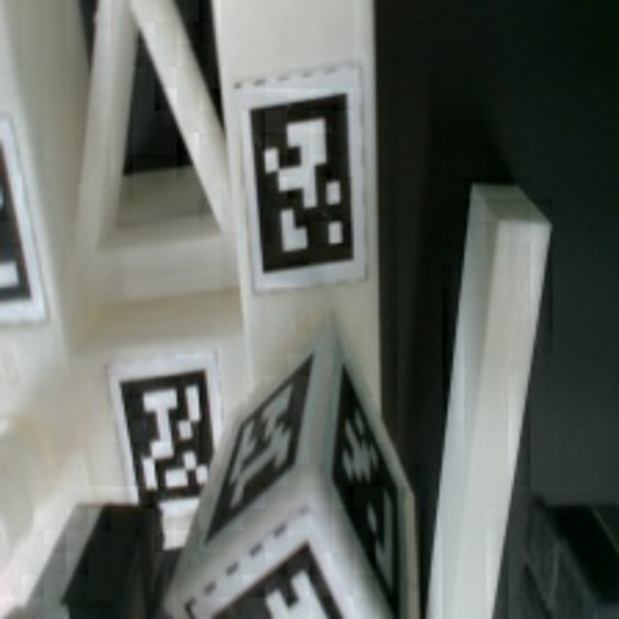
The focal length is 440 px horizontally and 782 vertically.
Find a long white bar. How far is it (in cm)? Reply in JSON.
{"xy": [507, 239], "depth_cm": 16.5}
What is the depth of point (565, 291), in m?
0.205
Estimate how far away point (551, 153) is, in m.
0.190
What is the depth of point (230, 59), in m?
0.085
